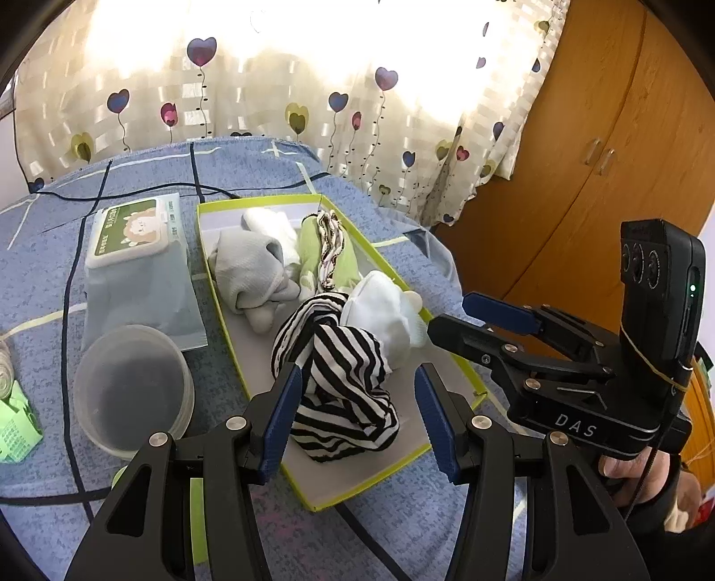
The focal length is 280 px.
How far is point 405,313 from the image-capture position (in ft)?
0.621

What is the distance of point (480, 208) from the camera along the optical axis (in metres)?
0.869

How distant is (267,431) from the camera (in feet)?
0.244

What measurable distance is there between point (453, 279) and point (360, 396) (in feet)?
2.277

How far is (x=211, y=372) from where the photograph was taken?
0.169 m

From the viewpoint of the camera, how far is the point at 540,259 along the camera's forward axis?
75.2 centimetres

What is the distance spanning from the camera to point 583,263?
0.633m

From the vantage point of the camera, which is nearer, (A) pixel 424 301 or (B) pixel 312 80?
(A) pixel 424 301

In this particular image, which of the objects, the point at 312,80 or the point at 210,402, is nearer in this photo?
the point at 210,402

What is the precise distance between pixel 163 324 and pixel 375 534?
187 mm

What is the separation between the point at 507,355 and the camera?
0.113 metres

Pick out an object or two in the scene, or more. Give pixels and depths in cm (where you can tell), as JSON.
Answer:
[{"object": "green-rimmed tray", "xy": [452, 353]}, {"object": "black-and-white striped cloth", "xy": [344, 380], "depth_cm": 14.4}, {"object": "round plastic tub", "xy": [130, 389], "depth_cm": 9.4}, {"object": "wooden wardrobe", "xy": [603, 157]}, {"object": "patterned band", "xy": [329, 259]}]

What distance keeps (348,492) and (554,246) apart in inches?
35.78

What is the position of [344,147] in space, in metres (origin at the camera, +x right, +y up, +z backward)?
(-0.026, 0.378, -0.607)

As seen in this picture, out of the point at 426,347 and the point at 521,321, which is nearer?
the point at 521,321

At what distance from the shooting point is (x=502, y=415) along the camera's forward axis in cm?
21.1

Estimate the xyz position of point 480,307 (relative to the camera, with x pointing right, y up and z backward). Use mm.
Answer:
(92, -5, -186)

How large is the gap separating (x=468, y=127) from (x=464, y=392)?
0.812 metres
